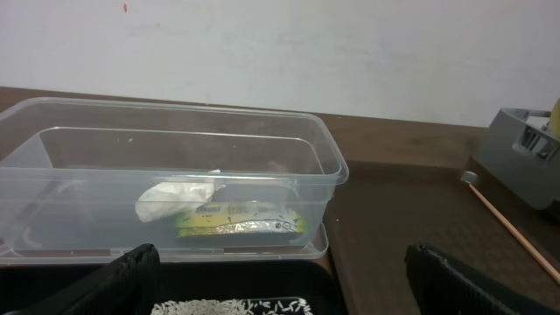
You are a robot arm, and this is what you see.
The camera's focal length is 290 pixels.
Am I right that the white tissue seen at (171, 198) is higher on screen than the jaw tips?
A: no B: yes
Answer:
B
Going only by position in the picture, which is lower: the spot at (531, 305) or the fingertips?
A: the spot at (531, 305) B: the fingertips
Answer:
A
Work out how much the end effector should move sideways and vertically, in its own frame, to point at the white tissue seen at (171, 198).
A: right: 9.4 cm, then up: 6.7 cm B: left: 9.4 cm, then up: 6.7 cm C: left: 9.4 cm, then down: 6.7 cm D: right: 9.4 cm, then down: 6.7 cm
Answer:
C
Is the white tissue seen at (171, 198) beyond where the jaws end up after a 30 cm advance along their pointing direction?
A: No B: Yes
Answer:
A
